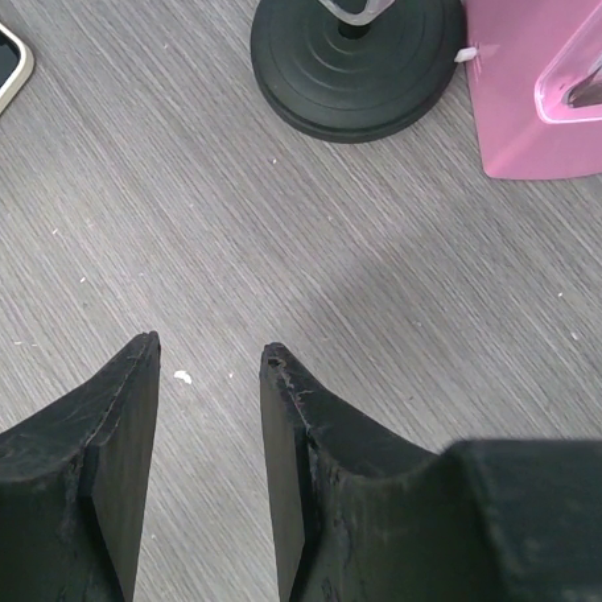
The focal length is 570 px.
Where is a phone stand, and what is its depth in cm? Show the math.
Position in the image: (353, 77)
Opposite edges: (251, 55), (454, 55)
Apparent size = 454 − 251 = 203 px
True size ≈ 10.6 cm
Distance from the camera = focal length × true size ÷ apparent size = 570 × 10.6 ÷ 203 = 29.8 cm
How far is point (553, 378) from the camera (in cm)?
28.8
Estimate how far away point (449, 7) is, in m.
0.294
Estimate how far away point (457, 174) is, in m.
0.302
